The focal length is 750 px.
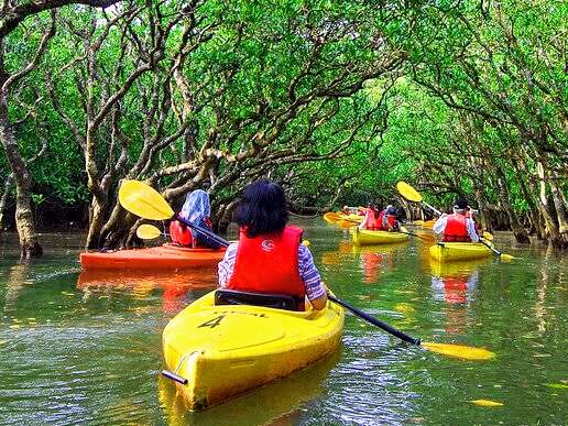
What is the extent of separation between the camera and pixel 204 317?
488 centimetres

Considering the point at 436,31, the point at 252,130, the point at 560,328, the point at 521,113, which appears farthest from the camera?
the point at 252,130

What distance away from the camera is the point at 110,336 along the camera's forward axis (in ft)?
20.8

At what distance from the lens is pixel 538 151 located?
15791mm

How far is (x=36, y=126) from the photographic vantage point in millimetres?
16801

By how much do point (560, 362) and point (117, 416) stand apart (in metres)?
3.53

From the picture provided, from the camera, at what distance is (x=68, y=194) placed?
21193 millimetres

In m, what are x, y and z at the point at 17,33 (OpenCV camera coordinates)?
(-5.73, -3.85, 15.97)

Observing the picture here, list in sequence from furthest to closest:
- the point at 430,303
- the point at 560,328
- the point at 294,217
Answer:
the point at 294,217
the point at 430,303
the point at 560,328

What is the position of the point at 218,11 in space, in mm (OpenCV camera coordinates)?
(-990, -3044, 11336)

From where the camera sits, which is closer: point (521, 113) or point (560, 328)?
point (560, 328)

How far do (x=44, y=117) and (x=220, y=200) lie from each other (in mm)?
5318

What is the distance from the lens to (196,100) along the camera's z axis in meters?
16.1

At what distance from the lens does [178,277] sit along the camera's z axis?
1091 cm

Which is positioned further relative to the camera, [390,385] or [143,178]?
[143,178]

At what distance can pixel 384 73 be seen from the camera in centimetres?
1602

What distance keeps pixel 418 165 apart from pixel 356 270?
22.3 meters

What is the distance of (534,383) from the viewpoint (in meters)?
5.15

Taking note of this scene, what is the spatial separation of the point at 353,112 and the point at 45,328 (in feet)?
51.1

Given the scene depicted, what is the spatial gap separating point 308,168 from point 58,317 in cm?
2376

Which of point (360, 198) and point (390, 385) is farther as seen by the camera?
point (360, 198)

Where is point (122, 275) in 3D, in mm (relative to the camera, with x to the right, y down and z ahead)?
(-2385, 928, 11053)

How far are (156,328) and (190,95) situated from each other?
8.64 meters
